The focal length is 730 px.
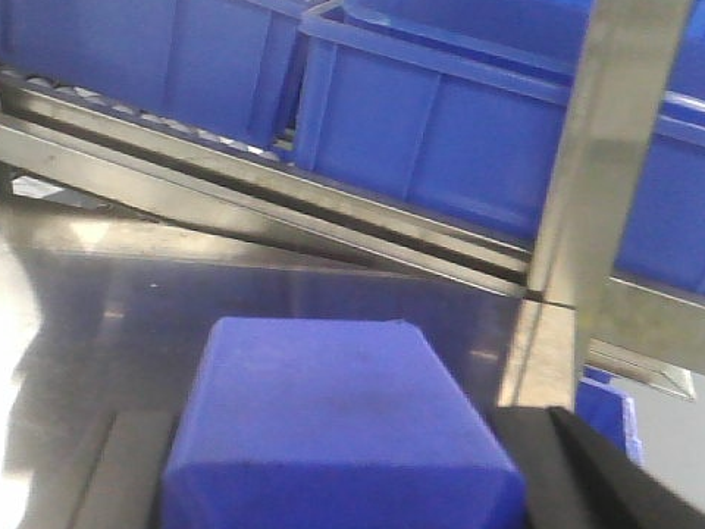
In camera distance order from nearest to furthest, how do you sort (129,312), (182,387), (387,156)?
(182,387) → (129,312) → (387,156)

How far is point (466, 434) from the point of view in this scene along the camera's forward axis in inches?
3.56

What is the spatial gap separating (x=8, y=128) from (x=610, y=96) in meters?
0.561

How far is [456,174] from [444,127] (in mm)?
46

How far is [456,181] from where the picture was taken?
0.692m

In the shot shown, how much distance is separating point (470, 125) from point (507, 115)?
3.4 cm

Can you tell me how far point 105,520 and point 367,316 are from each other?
51.7 centimetres

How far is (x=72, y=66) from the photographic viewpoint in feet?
2.602

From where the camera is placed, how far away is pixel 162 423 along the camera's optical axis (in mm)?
102

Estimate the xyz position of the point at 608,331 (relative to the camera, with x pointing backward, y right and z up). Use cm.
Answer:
(-69.3, 24.0, -6.3)

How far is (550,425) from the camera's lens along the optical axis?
0.362 ft

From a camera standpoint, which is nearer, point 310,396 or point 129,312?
point 310,396

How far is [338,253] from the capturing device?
68.6cm

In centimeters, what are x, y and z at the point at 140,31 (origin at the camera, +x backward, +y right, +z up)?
(-75.8, -22.2, 24.4)

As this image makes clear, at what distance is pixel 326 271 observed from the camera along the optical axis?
0.664 m

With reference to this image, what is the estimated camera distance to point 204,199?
2.302ft

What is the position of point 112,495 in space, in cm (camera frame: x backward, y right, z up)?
(-8.8, -2.9, -2.8)

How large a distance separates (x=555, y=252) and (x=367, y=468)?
0.564 metres

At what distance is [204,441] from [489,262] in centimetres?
61.5

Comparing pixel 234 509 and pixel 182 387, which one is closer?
pixel 234 509

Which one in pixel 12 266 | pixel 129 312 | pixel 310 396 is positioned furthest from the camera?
pixel 12 266

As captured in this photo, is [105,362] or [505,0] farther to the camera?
[505,0]

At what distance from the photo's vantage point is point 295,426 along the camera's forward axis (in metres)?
0.091
